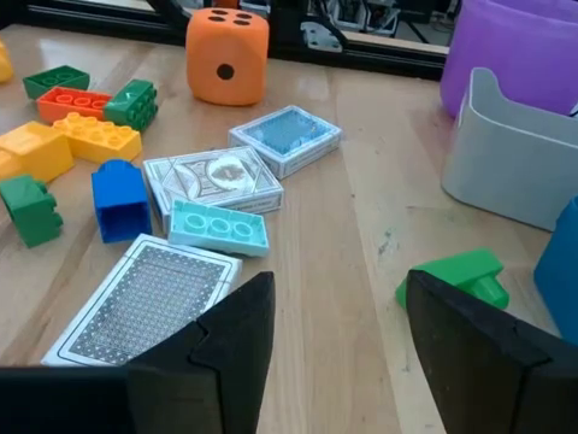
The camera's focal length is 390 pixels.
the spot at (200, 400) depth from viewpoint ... 0.051 meters.
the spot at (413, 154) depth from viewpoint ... 0.399 meters.
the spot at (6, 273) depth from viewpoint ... 0.234 meters.
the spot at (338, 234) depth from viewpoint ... 0.295 meters.
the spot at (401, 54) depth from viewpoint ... 0.591 meters.
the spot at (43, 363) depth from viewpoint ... 0.178 meters.
